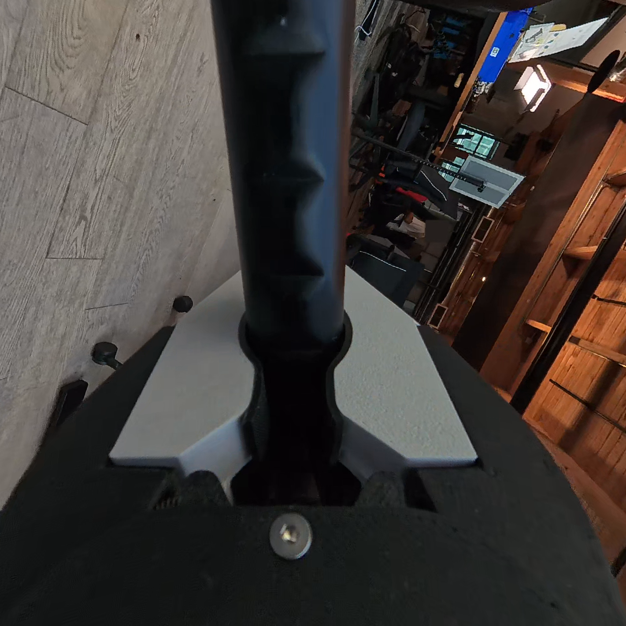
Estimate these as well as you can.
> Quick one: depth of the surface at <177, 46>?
79.2 centimeters
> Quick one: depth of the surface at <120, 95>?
72.0 centimeters
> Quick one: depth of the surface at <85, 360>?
103.8 centimeters
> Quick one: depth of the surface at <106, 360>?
104.1 centimeters
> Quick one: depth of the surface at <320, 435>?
9.4 centimeters
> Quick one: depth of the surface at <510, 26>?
175.3 centimeters
